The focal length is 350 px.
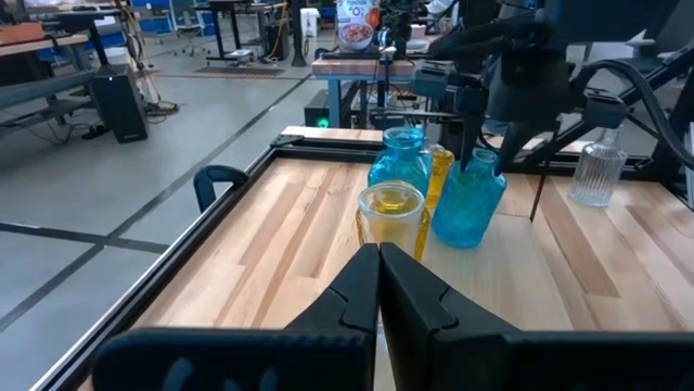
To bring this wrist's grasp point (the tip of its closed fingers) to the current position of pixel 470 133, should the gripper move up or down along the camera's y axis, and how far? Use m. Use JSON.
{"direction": "up", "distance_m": 0.084}

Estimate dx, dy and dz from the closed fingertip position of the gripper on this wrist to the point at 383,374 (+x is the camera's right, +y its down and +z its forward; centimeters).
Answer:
(1.8, 12.5, 17.8)

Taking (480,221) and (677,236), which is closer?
(480,221)

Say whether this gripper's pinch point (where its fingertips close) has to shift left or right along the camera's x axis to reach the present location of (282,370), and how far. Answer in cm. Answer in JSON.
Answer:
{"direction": "left", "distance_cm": 1.7}

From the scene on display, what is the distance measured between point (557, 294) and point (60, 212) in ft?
9.110

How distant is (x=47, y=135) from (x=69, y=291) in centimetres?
259.4

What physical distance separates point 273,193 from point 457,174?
34.9cm

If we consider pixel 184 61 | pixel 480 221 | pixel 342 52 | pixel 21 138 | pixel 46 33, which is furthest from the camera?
pixel 184 61

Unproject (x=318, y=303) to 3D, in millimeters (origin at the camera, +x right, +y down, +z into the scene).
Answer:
(-6, 20, 67)

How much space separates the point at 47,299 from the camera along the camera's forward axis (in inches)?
62.48

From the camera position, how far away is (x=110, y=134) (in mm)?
3351

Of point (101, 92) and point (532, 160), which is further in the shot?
point (101, 92)

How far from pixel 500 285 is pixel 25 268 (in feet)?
7.569

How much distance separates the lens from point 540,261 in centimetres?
39.5

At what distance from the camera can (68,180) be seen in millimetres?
2576

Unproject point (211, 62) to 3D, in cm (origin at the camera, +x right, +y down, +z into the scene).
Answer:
(-226.6, -224.7, 576.2)

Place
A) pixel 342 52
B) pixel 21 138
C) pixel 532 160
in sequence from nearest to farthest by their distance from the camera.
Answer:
1. pixel 532 160
2. pixel 342 52
3. pixel 21 138

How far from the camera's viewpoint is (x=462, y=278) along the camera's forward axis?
0.376m

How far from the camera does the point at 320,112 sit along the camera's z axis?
7.084ft

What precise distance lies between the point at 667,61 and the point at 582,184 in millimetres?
223

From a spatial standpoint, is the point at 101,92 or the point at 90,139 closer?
the point at 101,92

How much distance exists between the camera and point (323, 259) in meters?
0.475

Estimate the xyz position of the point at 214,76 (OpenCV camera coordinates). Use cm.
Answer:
(-199.3, -180.1, 515.4)

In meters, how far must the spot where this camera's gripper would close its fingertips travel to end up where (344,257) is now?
0.372

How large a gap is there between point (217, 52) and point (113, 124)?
10.543 ft

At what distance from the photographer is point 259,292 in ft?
1.396

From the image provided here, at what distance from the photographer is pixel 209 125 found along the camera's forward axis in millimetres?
3486
